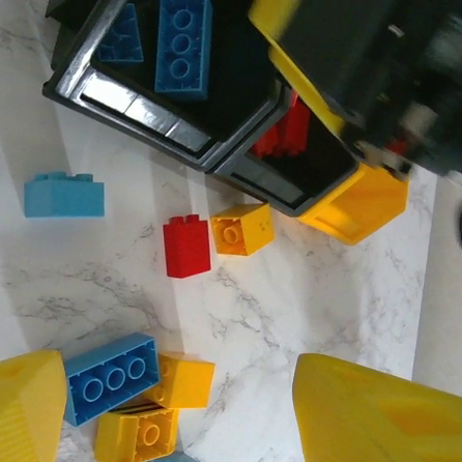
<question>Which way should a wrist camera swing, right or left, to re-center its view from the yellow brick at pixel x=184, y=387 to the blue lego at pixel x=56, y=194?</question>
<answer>left</answer>
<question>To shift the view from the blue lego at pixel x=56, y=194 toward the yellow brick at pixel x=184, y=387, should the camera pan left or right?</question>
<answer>right</answer>
